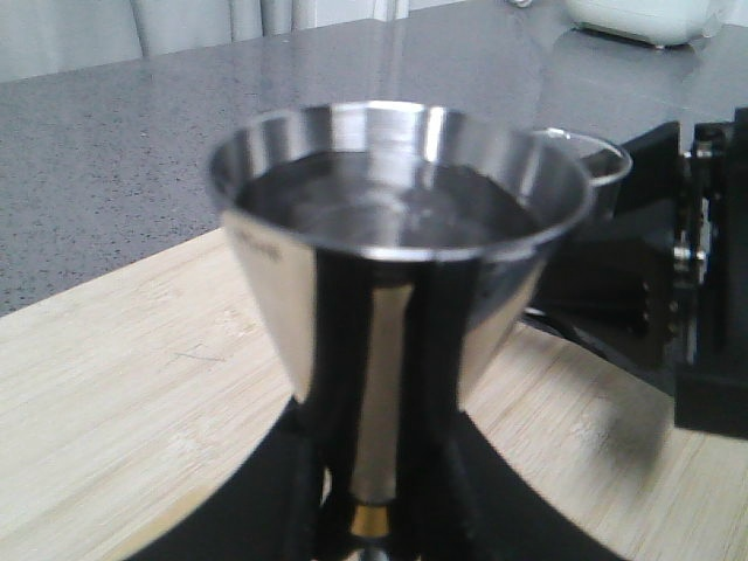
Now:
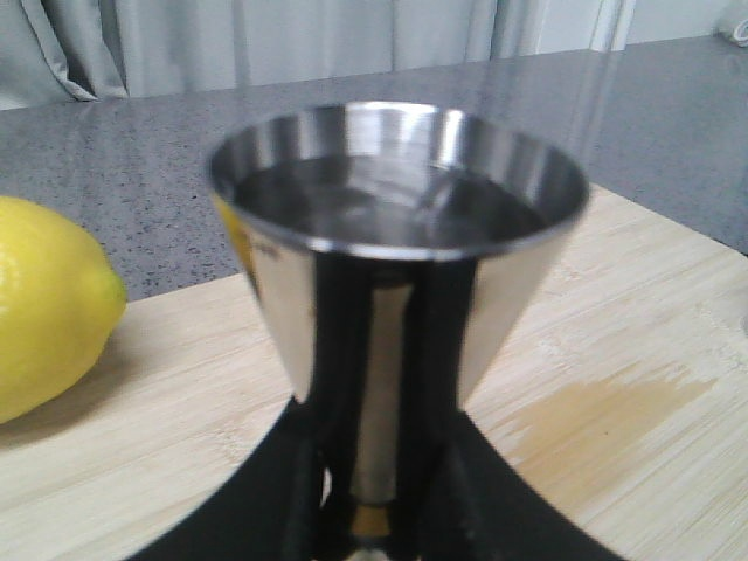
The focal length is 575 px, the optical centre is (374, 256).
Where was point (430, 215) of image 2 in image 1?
moved
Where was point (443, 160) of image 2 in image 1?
moved
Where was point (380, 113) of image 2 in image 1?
moved
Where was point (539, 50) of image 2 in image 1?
[319, 22]
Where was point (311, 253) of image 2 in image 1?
moved
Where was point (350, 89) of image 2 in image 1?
[81, 84]
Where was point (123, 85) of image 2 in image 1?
out of view
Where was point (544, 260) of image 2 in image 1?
moved
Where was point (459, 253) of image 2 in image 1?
moved
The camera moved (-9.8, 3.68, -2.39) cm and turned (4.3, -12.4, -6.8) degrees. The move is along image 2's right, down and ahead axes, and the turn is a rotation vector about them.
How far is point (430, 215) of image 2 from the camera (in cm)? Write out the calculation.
In image 1: it moved, so can't triangulate
Estimated depth ≈ 9.6 cm
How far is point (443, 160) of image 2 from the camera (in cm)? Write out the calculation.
In image 1: it moved, so can't triangulate
Estimated depth ≈ 9.9 cm
